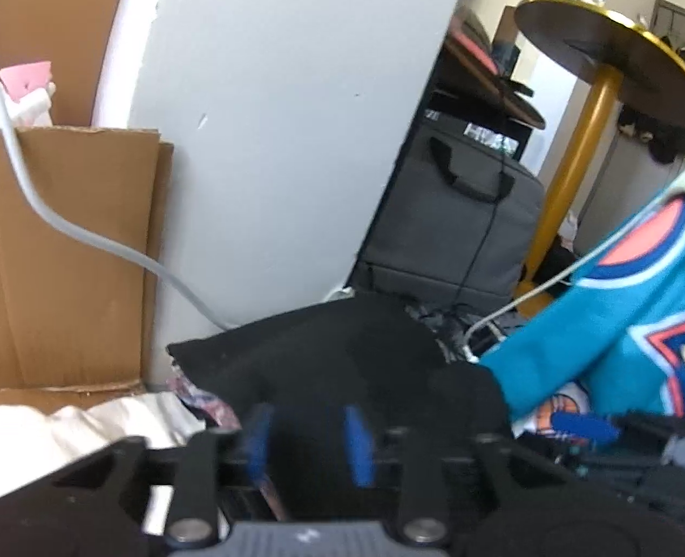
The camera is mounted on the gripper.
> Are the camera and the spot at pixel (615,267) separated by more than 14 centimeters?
yes
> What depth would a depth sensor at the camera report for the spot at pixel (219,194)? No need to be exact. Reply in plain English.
The camera is separated from the spot at pixel (219,194) by 28 centimeters.
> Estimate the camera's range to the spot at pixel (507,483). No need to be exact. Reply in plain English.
Seen from the camera, the spot at pixel (507,483) lies at a depth of 7 centimeters.
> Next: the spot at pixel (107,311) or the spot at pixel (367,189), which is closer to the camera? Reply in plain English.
When the spot at pixel (107,311) and the spot at pixel (367,189) are compared by distance to the camera, the closer is the spot at pixel (107,311).
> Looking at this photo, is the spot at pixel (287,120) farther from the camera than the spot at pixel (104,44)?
no
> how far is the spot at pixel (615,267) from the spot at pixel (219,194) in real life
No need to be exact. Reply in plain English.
The distance from the spot at pixel (219,194) to the spot at pixel (615,267) is 30 centimeters.
